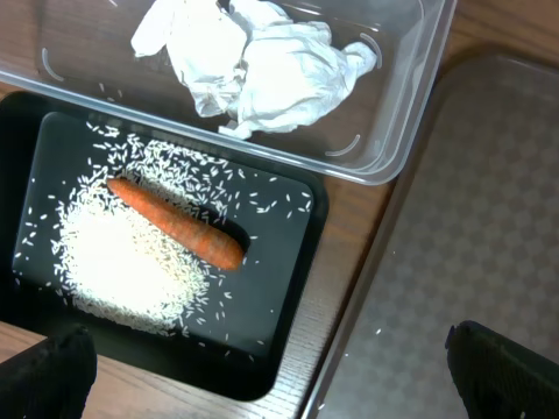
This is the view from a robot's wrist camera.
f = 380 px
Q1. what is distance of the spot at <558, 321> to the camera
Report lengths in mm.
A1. 311

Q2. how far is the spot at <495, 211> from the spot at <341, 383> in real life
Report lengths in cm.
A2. 19.3

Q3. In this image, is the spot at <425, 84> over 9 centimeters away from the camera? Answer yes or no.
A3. Yes.

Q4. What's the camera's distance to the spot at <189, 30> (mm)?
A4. 278

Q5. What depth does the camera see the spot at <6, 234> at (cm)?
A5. 32.9

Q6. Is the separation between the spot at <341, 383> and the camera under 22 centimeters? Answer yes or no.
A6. No.

